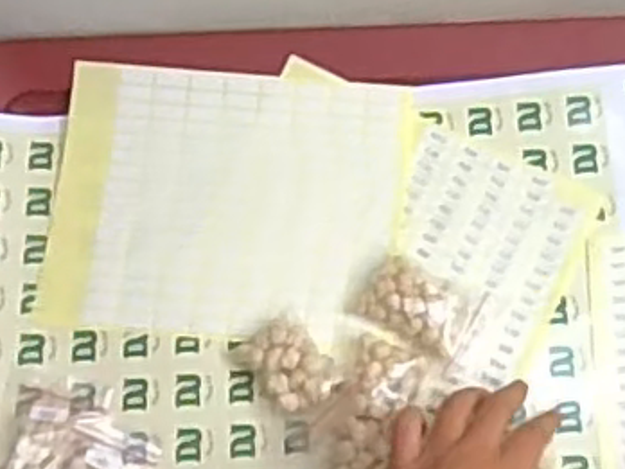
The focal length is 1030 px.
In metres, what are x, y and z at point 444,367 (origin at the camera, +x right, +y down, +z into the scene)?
(0.074, 0.074, 0.571)

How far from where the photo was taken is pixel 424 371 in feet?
1.868

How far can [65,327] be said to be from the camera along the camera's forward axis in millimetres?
612

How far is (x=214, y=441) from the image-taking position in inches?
22.99

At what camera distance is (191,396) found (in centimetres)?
59.2

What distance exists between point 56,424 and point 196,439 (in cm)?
7.6

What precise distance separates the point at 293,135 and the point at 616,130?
0.196 meters

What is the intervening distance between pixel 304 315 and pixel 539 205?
153 millimetres

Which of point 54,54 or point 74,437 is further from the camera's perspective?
point 54,54

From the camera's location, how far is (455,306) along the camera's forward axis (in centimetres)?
57.6

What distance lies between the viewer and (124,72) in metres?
0.643

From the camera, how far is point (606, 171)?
0.605 metres

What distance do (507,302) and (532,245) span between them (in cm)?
3.8

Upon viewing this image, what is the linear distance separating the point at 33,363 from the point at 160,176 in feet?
0.429

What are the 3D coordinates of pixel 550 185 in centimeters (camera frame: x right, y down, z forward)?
(14.2, -2.9, 60.6)

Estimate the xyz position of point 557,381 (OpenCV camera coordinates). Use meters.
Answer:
(0.137, 0.082, 0.571)

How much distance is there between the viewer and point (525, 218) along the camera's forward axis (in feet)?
1.974

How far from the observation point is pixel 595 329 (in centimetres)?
57.8

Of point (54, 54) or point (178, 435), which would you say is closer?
point (178, 435)

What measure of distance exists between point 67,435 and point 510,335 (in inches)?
9.90
